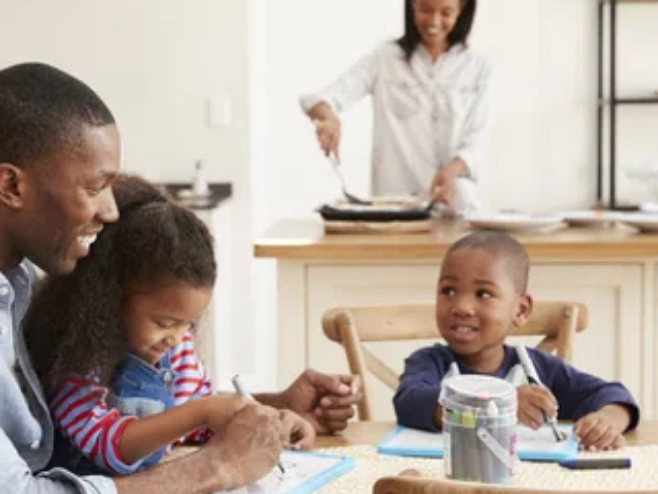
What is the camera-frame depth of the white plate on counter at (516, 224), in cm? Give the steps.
Opposite edges: (468, 223), (566, 223)
Actual span across the view ≈ 26.1 cm
Span in pixels = 566 - 468 = 98 px
Focal length ≈ 1380 px
Depth = focal length × actual span / span in pixels = 1380 × 26.1 / 98 = 367.5 cm
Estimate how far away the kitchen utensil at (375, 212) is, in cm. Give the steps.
Opposite edges: (317, 212), (433, 212)
Actual span across the view ≈ 31.7 cm
Span in pixels = 433 - 317 = 116 px
Depth = focal length × actual span / span in pixels = 1380 × 31.7 / 116 = 377.1 cm
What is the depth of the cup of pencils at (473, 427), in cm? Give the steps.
Opposite edges: (478, 374), (478, 483)
Actual span across the view ≈ 13.0 cm
Span in pixels = 483 - 374 = 109 px
Depth = focal length × actual span / span in pixels = 1380 × 13.0 / 109 = 164.6 cm
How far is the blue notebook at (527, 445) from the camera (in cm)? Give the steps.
Opposite edges: (378, 444), (577, 443)
Actual span across the view ≈ 27.1 cm
Span in pixels = √((577 - 378)² + (444 - 443)²) = 199 px
Depth = focal length × actual span / span in pixels = 1380 × 27.1 / 199 = 187.9 cm
